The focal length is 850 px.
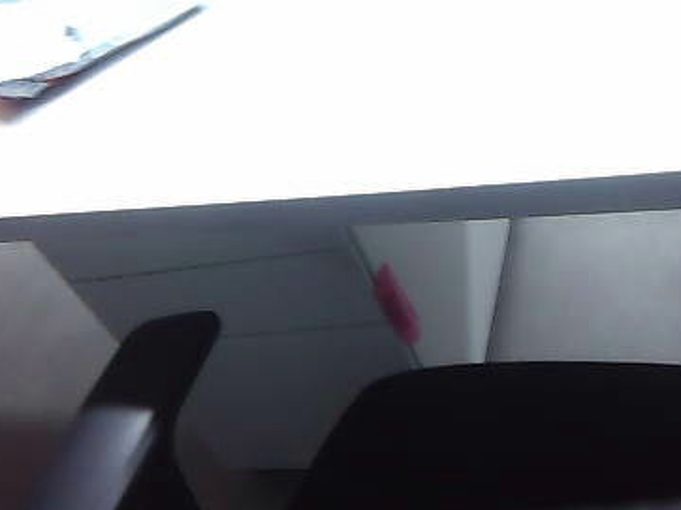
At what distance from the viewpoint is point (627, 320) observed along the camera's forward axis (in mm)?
1313

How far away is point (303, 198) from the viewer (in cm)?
52.6

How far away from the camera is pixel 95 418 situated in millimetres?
658

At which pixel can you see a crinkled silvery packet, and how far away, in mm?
(72, 17), 851 mm

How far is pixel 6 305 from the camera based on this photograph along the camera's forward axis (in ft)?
7.748

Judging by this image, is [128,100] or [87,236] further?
[128,100]

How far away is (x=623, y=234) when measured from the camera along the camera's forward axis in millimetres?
1458

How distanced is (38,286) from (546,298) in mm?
1488

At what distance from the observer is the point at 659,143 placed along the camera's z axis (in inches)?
16.84

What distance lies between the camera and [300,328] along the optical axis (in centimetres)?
111.0

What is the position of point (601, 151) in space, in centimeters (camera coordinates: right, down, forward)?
(13.6, -5.4, 44.2)

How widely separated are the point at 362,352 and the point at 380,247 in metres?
0.163

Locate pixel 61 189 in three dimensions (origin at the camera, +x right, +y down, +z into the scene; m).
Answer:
(-0.206, -0.048, 0.666)

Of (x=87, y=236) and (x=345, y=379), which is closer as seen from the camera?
(x=87, y=236)

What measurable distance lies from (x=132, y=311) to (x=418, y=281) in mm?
400

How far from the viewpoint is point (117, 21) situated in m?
0.843

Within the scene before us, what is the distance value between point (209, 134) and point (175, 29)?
23.3 centimetres
